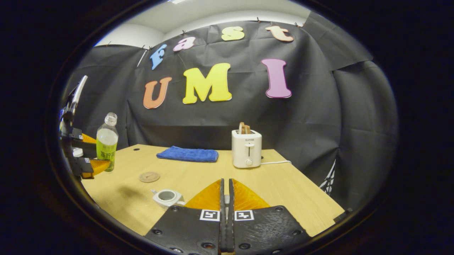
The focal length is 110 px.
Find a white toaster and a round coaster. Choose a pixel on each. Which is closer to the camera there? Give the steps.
White toaster: at (246, 142), depth ≈ 45.0 cm
Round coaster: at (150, 176), depth ≈ 34.2 cm
Compare the depths: 34.2 < 45.0
Closer to the camera: round coaster
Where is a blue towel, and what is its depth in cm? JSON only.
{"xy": [197, 155], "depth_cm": 59.3}
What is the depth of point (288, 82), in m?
0.539
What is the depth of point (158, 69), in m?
0.757
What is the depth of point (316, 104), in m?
0.513
